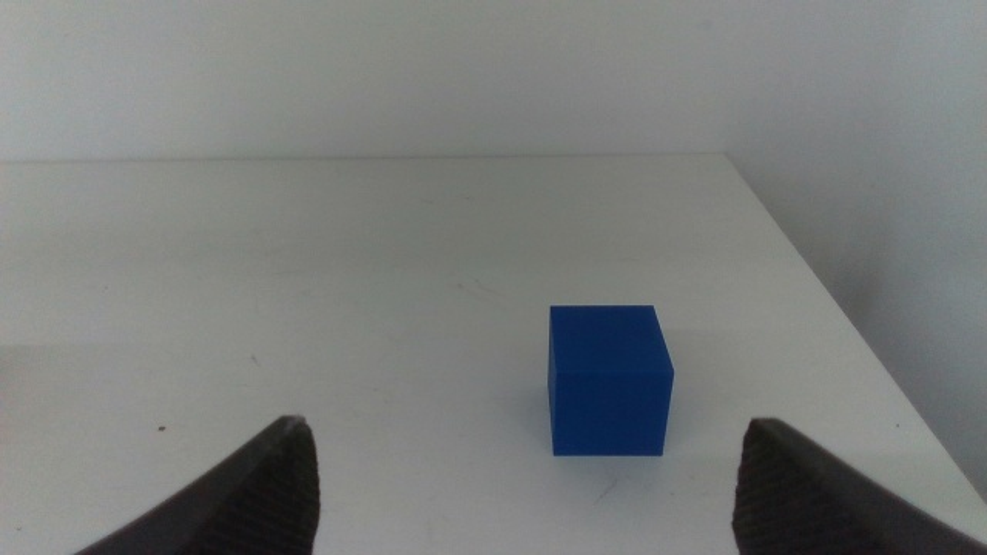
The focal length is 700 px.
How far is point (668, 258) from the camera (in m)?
0.478
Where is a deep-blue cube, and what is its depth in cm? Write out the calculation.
Location: (611, 372)
Endpoints: (610, 306), (610, 454)
Apparent size = 454 − 306 = 148 px
Real size ≈ 6.8 cm
Distance from the camera = focal length × real size / apparent size = 700 × 6.8 / 148 = 32.2 cm
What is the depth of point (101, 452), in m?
0.329
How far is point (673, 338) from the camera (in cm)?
40.1
